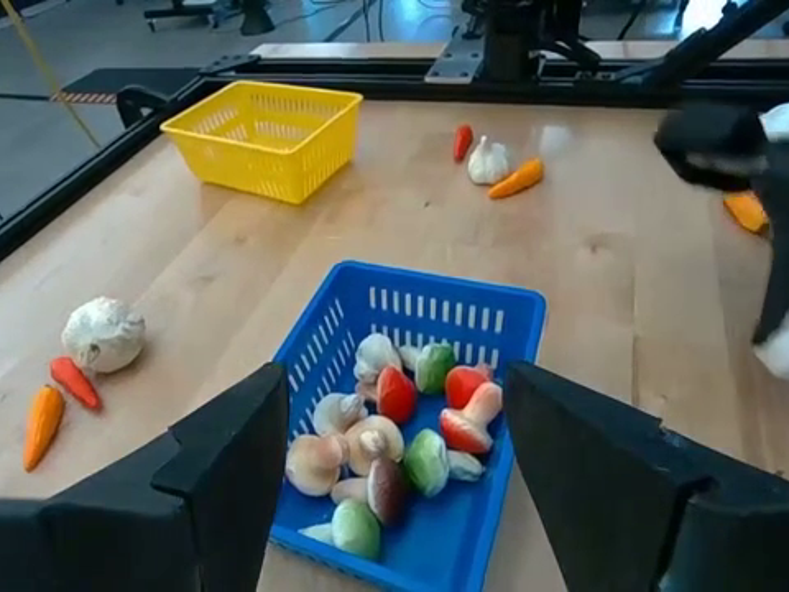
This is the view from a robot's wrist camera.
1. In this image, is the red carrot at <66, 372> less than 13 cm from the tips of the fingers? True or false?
false
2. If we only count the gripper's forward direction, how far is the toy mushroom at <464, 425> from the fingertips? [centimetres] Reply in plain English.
Ignoring sideways offset, the toy mushroom at <464, 425> is ahead of the fingertips along the gripper's axis by 11.6 cm.
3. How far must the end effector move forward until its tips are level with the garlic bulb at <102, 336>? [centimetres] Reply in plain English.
The axial distance from the jaws to the garlic bulb at <102, 336> is 19.4 cm.
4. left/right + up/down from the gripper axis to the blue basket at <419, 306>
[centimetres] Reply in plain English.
The alignment correction needed for the blue basket at <419, 306> in gripper coordinates is 2.9 cm to the right and 4.6 cm down.
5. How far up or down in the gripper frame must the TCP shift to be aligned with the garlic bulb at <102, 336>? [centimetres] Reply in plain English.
For the arm to point straight at the garlic bulb at <102, 336>, its up/down shift in the end effector's frame is 7.2 cm down.
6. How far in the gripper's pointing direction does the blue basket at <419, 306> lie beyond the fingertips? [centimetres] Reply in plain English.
Projected onto the approach axis, the distance from the fingertips to the blue basket at <419, 306> comes to 17.5 cm.
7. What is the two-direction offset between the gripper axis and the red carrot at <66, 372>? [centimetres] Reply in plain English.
To line the gripper up with the red carrot at <66, 372> in its own frame, it should move 18.3 cm to the left and 9.7 cm down.
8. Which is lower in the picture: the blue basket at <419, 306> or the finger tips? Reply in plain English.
In the picture, the finger tips appear lower than the blue basket at <419, 306>.
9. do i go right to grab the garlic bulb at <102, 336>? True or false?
false
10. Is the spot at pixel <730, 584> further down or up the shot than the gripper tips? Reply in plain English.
The spot at pixel <730, 584> is further down in the shot.
